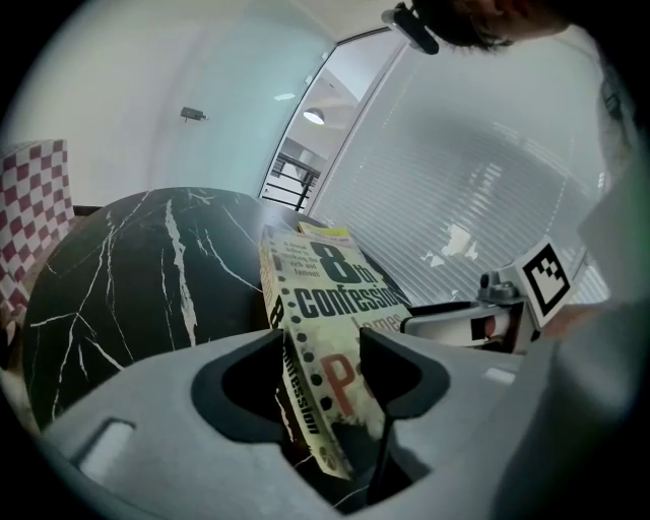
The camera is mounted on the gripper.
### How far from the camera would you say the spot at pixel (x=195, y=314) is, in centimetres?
about 13.5 cm

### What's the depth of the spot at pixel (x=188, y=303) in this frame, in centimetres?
about 13.9 cm

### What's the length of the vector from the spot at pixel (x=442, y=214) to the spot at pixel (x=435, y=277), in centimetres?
about 23.5 cm

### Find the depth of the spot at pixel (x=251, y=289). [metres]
about 0.205 m

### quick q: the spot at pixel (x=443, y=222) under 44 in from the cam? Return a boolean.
true

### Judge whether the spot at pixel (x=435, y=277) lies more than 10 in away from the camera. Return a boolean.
true

